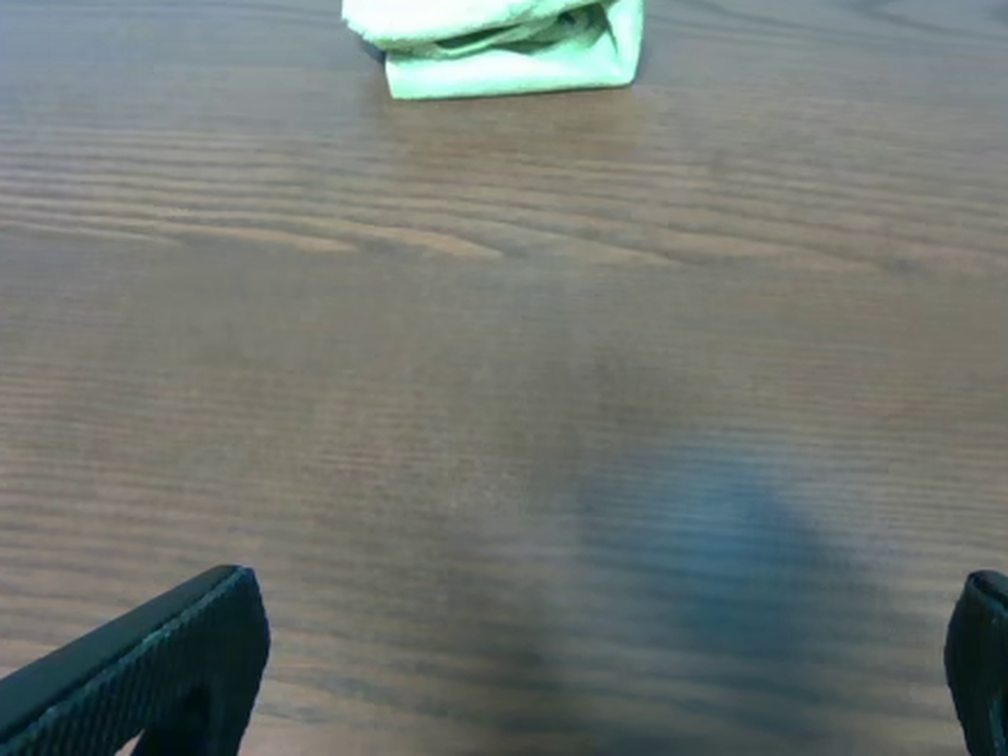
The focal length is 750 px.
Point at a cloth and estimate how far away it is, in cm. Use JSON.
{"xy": [499, 10], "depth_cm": 36.0}
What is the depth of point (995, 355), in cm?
28.6
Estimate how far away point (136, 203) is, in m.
0.327
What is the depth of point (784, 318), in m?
0.294
